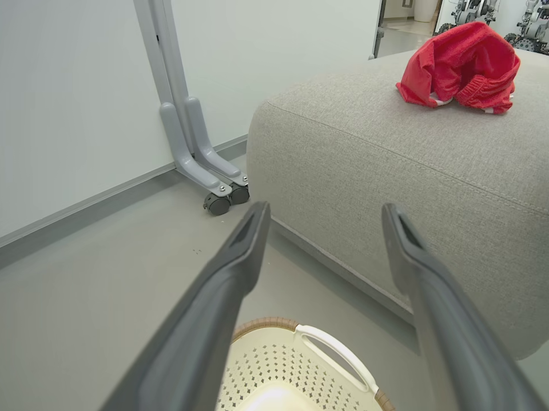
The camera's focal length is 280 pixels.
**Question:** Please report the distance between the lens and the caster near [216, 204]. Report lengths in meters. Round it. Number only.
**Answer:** 0.69

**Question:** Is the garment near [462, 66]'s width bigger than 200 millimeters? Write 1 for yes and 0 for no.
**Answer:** 0

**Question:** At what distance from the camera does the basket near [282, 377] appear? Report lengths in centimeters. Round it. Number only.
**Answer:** 41

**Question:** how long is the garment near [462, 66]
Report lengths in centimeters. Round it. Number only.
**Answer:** 14

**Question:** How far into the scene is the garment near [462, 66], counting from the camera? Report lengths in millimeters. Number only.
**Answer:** 376

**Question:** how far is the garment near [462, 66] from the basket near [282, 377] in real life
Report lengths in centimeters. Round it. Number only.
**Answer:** 52

